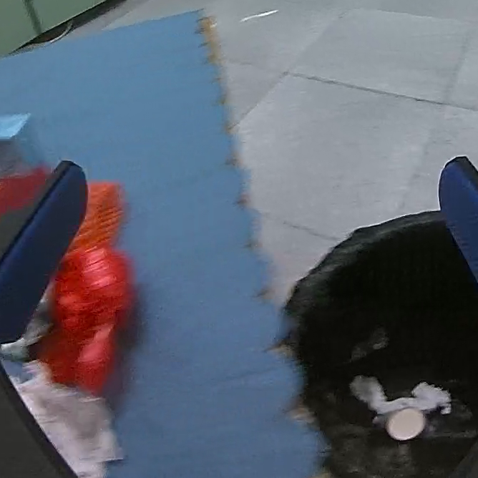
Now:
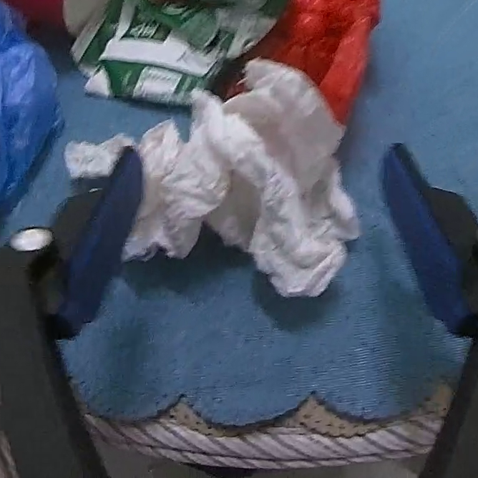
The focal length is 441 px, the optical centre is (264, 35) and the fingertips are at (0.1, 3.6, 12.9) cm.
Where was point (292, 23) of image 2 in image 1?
[60, 323]
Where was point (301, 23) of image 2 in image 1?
[66, 323]
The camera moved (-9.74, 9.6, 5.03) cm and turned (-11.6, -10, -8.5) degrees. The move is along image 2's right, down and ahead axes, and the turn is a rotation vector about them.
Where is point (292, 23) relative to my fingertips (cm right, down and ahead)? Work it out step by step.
In image 1: (60, 323)
Lens distortion: too large to triangulate
Depth ≈ 15.7 cm
Right of the camera = (x − centre x) × depth ÷ focal length = (292 − 264) × 15.7 ÷ 441 = 1.0 cm
Down from the camera = (y − centre y) × depth ÷ focal length = (23 − 35) × 15.7 ÷ 441 = -0.4 cm
Offset = (right, down, depth) − fingertips = (1.0, -0.4, 15.7) − (0.1, 3.6, 12.9) = (0.9, -4.0, 2.8) cm
Is that point where the fingertips would close? no
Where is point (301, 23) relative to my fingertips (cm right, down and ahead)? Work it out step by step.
In image 1: (66, 323)
Lens distortion: too large to triangulate
Depth ≈ 15.6 cm
Right of the camera = (x − centre x) × depth ÷ focal length = (301 − 264) × 15.6 ÷ 441 = 1.3 cm
Down from the camera = (y − centre y) × depth ÷ focal length = (23 − 35) × 15.6 ÷ 441 = -0.4 cm
Offset = (right, down, depth) − fingertips = (1.3, -0.4, 15.6) − (0.1, 3.6, 12.9) = (1.2, -4.0, 2.7) cm
Is that point where the fingertips would close? no
